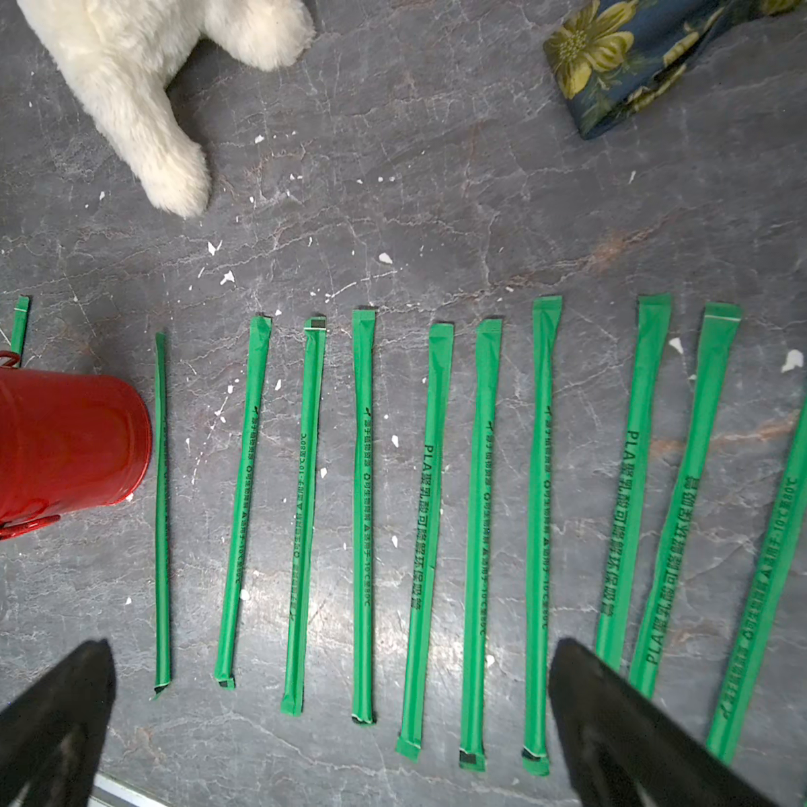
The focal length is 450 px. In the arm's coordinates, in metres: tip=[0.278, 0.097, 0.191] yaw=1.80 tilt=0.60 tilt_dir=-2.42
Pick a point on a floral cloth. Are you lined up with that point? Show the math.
Floral cloth: at (645, 55)
Spot straight below the gripper: (434, 516)
Error right in the picture ~ 0.105 m
Error up in the picture ~ 0.217 m
Picture right, in the arm's axes = (cos(yaw), sin(yaw)) = (cos(1.80), sin(1.80)) = (-0.227, 0.974)
Picture up, in the arm's axes = (-sin(yaw), cos(yaw)) = (-0.974, -0.227)
Move = error right * picture right + error up * picture up = 0.105 * (-0.227, 0.974) + 0.217 * (-0.974, -0.227) = (-0.235, 0.053) m
Goal = tip + move = (0.278, 0.097) + (-0.235, 0.053) = (0.043, 0.150) m
Distance to move = sqrt((-0.235)**2 + 0.053**2) = 0.241 m
Lined up (within 0.02 m)? 0.241 >= 0.02, so no
